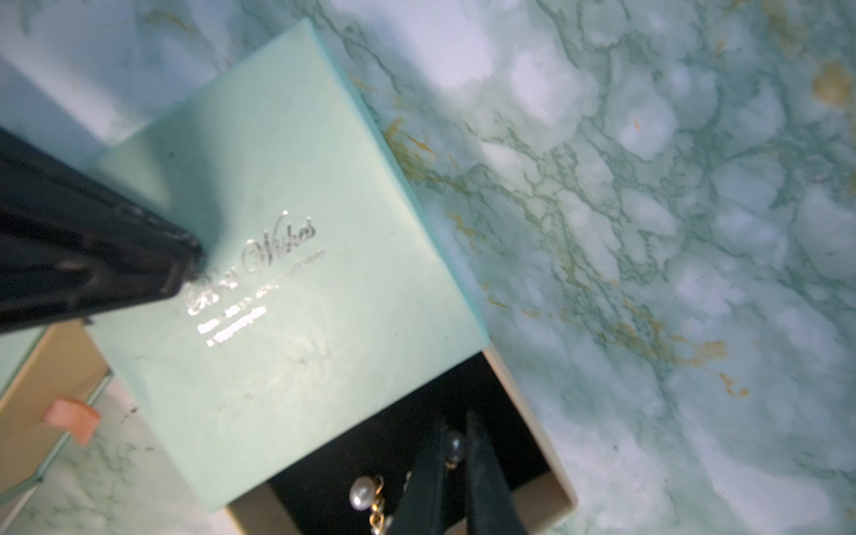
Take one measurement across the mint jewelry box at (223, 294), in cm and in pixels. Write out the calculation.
Physical span: about 9.2 cm
Edge pixels: (106, 359), (411, 191)
Apparent span = sqrt((411 - 106)^2 + (359 - 191)^2) = 348 px
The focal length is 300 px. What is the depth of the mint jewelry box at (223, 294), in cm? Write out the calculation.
Depth = focal length * physical span / apparent span = 300 * 9.2 / 348 = 7.9 cm
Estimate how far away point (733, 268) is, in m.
0.116
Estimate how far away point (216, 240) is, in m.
0.079
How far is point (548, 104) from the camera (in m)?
0.111
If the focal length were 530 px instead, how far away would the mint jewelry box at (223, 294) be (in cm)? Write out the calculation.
Depth = focal length * physical span / apparent span = 530 * 9.2 / 348 = 14.0 cm
